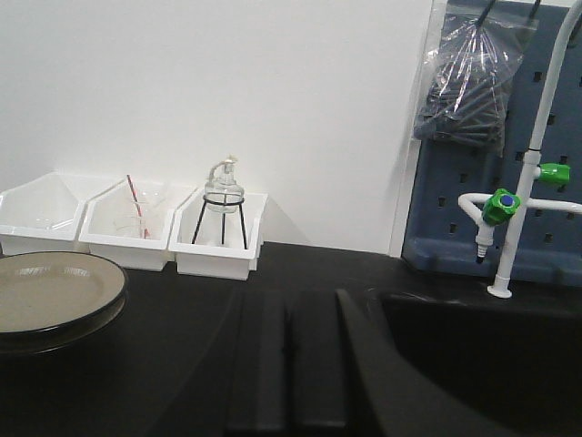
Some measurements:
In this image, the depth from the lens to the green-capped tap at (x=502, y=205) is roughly 63.2 centimetres.
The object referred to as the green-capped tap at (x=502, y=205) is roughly 5.4 centimetres long.
